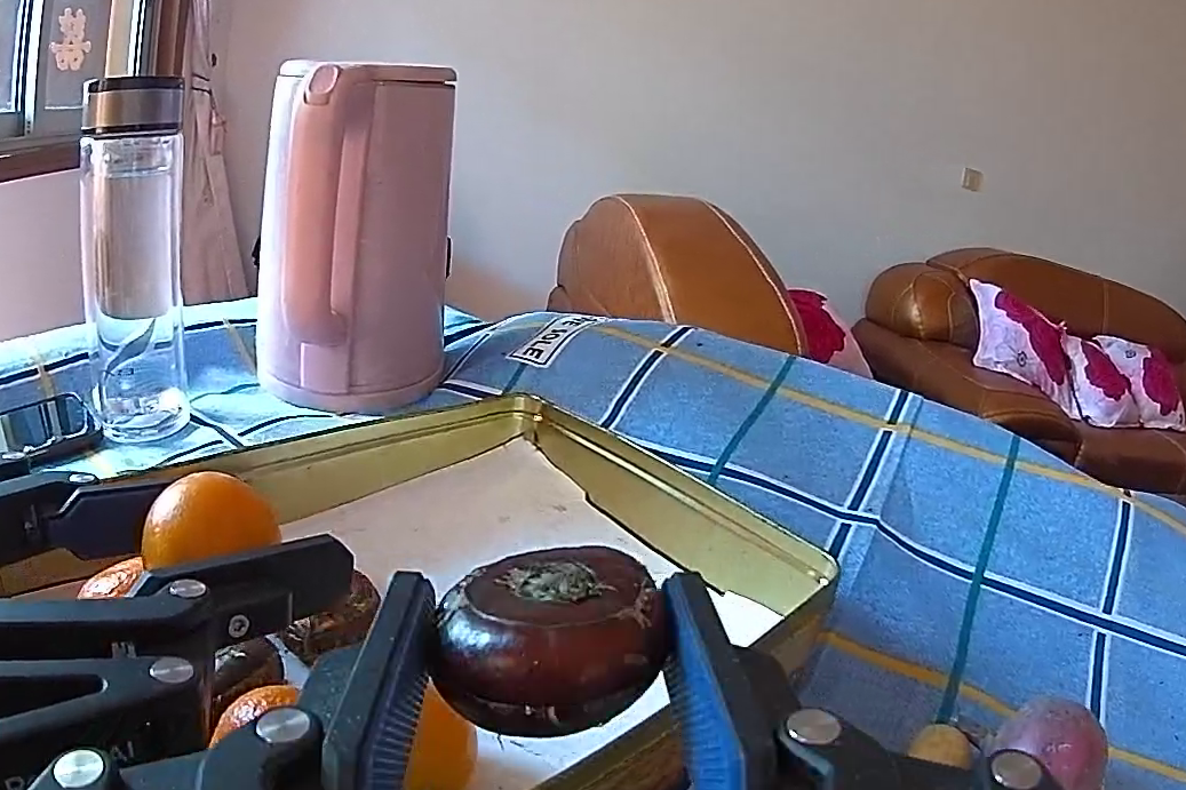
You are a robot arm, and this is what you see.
between the pink jug and the dark brown round fruit seen at column 548, row 641 which is further from camera
A: the dark brown round fruit B: the pink jug
-> B
how wide the dark brown round fruit seen at column 548, row 641 is?
A: 16 millimetres B: 36 millimetres
-> B
